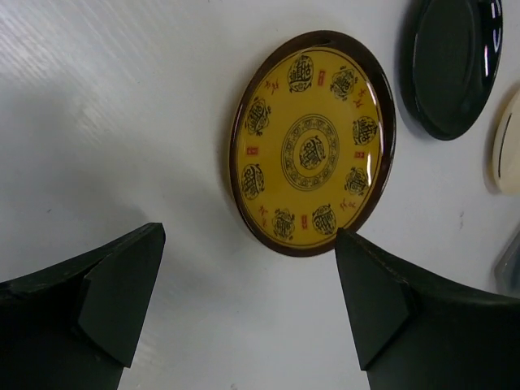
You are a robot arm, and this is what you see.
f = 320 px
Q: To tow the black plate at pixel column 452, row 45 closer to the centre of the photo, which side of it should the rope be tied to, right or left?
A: Left
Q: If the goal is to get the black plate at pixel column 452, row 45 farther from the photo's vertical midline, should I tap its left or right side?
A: Left
